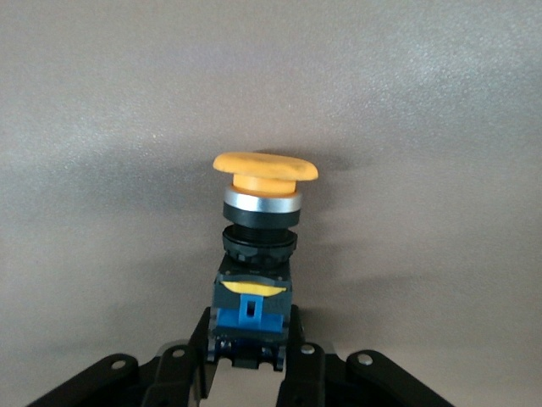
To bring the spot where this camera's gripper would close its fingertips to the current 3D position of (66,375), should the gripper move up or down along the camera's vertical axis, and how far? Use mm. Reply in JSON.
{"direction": "down", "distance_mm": 35}

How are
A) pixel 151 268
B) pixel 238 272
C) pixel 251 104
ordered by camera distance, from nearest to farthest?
pixel 238 272 → pixel 251 104 → pixel 151 268

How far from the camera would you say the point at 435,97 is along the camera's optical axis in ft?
0.422

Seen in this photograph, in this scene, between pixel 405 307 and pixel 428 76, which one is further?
pixel 405 307

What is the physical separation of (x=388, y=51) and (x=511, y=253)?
0.099 metres

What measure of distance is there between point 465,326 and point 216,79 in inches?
6.09

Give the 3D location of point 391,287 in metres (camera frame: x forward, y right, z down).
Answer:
(0.147, 0.054, 0.037)

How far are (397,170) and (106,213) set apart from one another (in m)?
0.134

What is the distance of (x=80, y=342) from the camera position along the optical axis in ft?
0.571

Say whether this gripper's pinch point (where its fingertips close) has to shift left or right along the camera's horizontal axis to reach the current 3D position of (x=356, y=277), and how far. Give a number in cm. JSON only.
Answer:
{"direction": "right", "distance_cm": 4.9}

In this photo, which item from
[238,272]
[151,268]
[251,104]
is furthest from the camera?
[151,268]

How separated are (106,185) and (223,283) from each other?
80 millimetres

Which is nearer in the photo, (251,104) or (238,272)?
(238,272)

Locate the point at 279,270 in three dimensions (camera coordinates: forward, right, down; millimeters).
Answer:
(119, 2, 24)

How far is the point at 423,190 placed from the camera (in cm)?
13.6

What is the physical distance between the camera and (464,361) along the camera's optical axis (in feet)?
0.496

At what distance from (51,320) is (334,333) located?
14.8 cm

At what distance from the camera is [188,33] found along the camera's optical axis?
5.27 inches

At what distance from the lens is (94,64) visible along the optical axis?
0.141 meters

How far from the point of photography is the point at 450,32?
12.3 centimetres

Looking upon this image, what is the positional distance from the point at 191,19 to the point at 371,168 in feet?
0.314

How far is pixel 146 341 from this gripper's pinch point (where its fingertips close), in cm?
5.6

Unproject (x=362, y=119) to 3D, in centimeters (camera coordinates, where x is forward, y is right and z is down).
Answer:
(13.4, 3.6, -3.5)

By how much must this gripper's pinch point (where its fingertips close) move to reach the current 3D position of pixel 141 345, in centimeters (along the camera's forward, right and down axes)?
(0.6, -5.8, 1.4)

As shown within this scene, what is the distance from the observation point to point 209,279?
0.516ft

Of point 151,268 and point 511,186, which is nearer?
point 511,186

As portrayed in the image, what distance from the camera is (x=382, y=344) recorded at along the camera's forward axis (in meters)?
0.154
